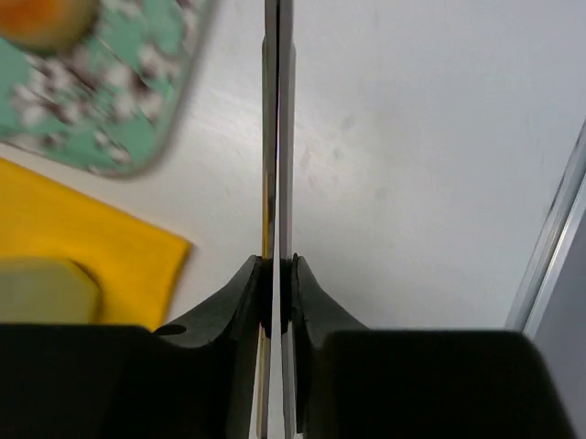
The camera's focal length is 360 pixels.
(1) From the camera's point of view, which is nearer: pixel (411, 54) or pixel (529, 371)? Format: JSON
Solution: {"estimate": "pixel (529, 371)"}
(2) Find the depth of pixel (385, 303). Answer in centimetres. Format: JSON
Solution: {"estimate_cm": 27.8}
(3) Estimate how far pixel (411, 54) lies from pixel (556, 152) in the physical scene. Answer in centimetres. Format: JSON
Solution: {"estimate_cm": 13.1}
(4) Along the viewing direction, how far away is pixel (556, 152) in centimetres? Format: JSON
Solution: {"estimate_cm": 26.6}
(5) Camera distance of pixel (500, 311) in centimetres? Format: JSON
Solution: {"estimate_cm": 27.5}
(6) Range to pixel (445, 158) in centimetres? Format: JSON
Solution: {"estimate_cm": 27.0}
